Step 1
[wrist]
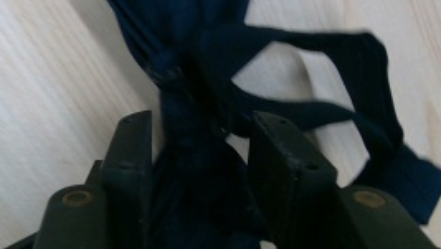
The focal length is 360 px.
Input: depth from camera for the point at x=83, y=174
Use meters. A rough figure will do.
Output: 0.11
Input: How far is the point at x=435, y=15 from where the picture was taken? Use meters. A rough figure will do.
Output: 0.15
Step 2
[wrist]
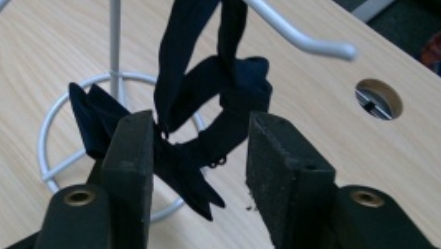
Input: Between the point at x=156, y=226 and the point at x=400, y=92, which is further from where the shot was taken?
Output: point at x=400, y=92
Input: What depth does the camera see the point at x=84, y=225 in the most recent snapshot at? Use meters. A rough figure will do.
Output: 0.06
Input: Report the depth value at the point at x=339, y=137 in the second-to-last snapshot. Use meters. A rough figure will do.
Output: 0.13
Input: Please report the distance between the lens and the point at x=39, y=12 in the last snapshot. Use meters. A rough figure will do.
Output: 0.33
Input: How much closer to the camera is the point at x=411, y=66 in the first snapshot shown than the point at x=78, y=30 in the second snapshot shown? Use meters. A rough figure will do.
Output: 0.18
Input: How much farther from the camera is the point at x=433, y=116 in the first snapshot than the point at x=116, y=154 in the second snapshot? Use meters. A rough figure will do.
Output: 0.08
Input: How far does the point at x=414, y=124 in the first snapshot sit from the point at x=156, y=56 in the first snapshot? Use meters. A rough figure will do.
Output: 0.11
